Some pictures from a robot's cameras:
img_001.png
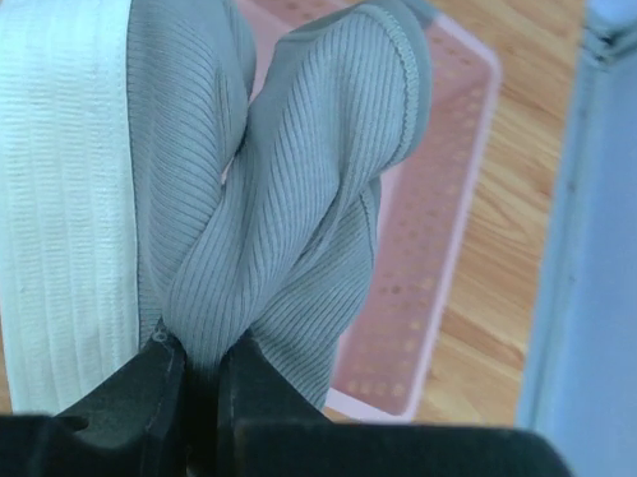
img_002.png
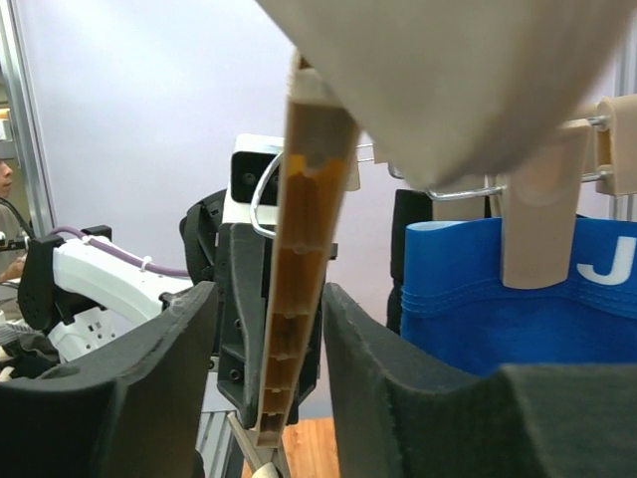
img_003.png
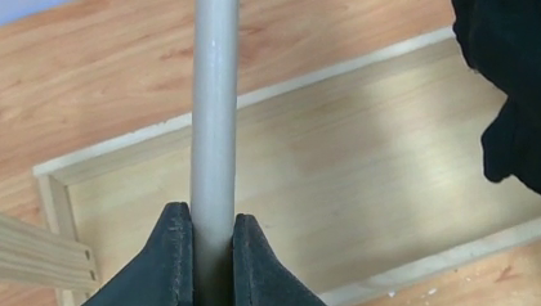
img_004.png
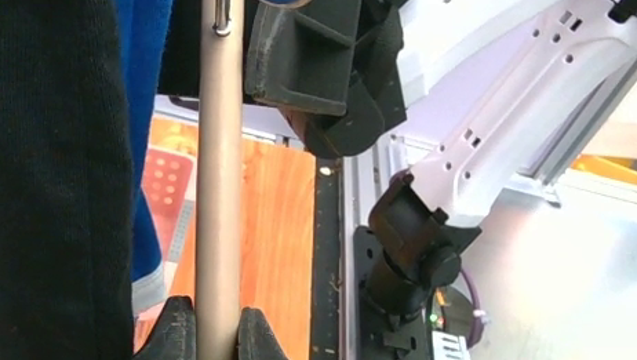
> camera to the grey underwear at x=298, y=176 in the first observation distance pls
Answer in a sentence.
Seen from the camera, the grey underwear at x=298, y=176 in the first observation lies at a depth of 0.110m.
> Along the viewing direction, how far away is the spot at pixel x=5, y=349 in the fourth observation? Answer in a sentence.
The range from the camera to the spot at pixel x=5, y=349 in the fourth observation is 0.112m.
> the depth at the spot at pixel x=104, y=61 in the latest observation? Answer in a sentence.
The spot at pixel x=104, y=61 in the latest observation lies at roughly 0.092m from the camera.
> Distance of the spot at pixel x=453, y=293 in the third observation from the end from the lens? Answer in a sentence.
The spot at pixel x=453, y=293 in the third observation from the end lies at roughly 0.139m from the camera.
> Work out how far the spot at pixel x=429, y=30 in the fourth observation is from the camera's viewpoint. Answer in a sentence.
The camera sees the spot at pixel x=429, y=30 in the fourth observation at a depth of 0.352m.
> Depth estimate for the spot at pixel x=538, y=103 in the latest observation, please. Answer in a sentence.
Along the camera's viewing axis, the spot at pixel x=538, y=103 in the latest observation is 0.470m out.
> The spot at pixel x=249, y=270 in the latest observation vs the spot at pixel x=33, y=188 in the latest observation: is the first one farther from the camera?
yes
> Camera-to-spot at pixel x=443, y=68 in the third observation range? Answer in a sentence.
The spot at pixel x=443, y=68 in the third observation has a depth from the camera of 0.648m.
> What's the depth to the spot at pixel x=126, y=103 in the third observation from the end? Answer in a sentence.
The camera is separated from the spot at pixel x=126, y=103 in the third observation from the end by 0.712m.
